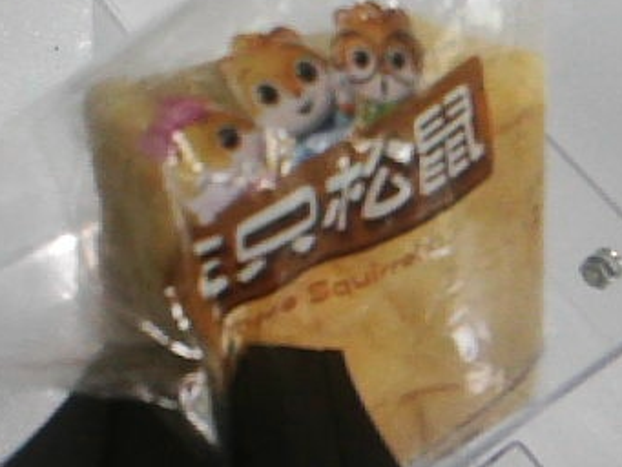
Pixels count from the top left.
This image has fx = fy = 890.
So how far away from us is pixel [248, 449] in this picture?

0.09m

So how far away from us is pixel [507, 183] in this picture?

0.15m

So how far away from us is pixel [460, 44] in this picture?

0.14m

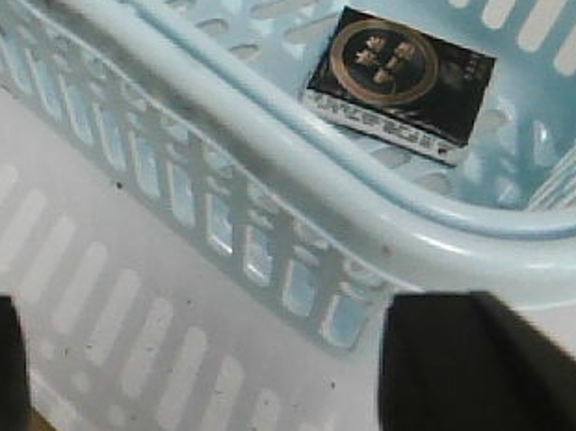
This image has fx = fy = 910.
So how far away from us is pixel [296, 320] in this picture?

0.38m

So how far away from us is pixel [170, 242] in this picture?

0.40m

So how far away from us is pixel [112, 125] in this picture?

0.36m

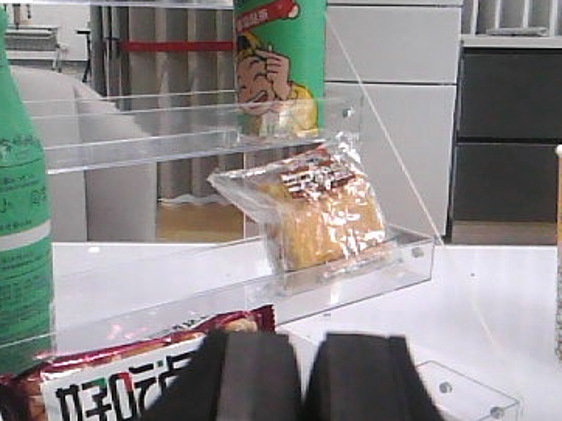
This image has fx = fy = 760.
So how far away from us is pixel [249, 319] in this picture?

0.40m

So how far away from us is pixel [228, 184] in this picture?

0.50m

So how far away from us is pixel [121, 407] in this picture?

0.35m

